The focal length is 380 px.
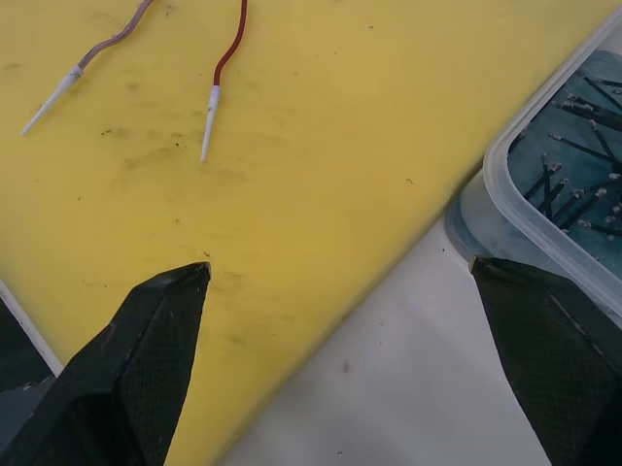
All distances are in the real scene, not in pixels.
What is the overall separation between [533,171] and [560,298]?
6.40 inches

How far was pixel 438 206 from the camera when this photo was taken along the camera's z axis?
0.21m

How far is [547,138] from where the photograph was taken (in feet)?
0.69

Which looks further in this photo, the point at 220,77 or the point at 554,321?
the point at 220,77

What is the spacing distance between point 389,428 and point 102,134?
201mm

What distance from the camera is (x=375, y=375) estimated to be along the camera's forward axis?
0.18m

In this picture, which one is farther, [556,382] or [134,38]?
[134,38]

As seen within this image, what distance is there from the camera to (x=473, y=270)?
0.10 meters

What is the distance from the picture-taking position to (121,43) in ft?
0.70

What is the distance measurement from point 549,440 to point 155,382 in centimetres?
7.5

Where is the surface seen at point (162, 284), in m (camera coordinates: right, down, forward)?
(-0.031, 0.012, 0.079)

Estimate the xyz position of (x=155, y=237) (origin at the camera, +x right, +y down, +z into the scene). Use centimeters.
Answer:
(-7.1, 0.4, 17.5)

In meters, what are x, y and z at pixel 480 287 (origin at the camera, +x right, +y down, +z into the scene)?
(0.046, 0.016, 0.101)

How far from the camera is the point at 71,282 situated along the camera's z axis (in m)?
0.16

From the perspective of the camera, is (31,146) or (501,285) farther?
(31,146)

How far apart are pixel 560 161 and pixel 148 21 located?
25.4cm

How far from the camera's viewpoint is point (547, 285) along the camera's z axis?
7.4 centimetres

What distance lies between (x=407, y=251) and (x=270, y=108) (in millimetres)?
108

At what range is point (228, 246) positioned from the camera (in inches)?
6.93

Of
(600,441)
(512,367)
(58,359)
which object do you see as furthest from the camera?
(58,359)

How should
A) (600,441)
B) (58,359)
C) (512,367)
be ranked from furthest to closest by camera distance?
(58,359)
(512,367)
(600,441)

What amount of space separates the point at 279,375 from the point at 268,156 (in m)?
0.11

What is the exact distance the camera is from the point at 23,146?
185mm
